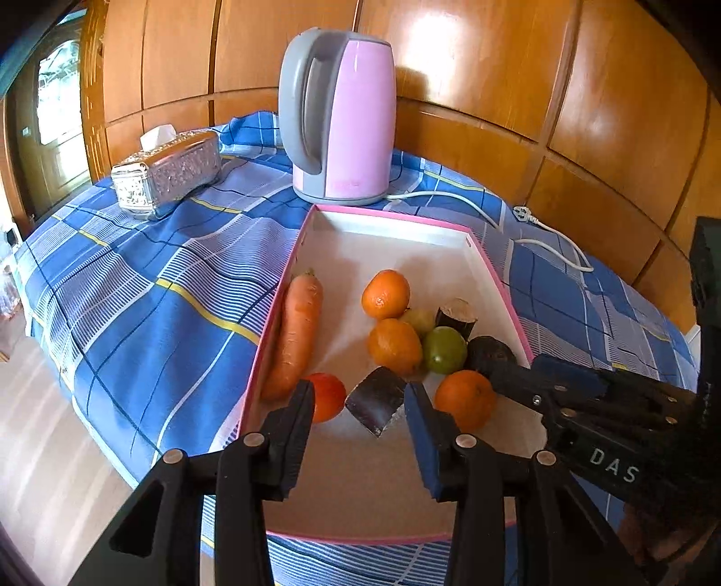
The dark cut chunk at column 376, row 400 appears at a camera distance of 0.138 meters.
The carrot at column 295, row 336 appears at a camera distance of 0.170 meters.
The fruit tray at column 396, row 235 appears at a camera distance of 0.301 meters.
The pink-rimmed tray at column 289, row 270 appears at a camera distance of 0.211 meters.
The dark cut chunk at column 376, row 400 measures 0.032 meters across.
